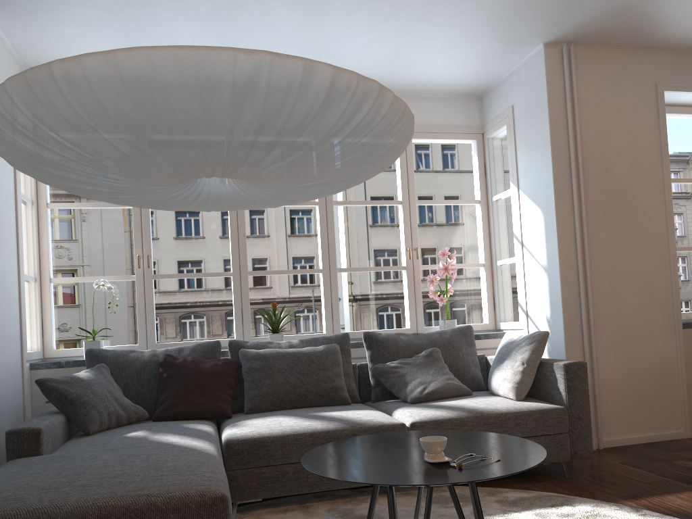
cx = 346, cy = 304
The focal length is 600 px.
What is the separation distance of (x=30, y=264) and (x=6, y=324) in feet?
51.6

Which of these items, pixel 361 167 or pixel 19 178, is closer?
pixel 361 167

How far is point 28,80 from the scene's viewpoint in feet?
5.03

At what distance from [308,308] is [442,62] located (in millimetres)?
54002

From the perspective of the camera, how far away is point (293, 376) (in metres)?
3.71

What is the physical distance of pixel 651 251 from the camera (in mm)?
4236

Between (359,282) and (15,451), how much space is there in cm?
5276

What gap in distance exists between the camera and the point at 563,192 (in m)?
4.09

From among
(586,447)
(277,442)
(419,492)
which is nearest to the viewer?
(419,492)

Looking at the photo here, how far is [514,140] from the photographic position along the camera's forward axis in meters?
4.53

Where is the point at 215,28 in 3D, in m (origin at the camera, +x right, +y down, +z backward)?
(-0.79, -1.68, -3.65)

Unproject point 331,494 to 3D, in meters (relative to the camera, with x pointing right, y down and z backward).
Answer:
(-0.08, 1.05, -3.29)

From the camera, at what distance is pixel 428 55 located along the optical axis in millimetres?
4193

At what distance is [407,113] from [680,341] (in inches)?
129

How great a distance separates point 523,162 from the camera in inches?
175

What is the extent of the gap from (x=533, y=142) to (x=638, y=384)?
1.86 meters

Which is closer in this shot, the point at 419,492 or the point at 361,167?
the point at 361,167

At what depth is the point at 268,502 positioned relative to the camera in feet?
10.5

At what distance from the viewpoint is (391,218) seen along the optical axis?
180 feet

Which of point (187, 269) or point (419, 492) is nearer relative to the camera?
point (419, 492)

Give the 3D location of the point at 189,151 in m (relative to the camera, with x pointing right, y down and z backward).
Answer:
(-0.45, -0.44, -1.73)

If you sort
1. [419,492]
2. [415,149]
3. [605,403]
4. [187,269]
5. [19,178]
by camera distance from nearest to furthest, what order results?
[419,492] < [19,178] < [605,403] < [415,149] < [187,269]

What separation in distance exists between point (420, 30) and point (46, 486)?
131 inches
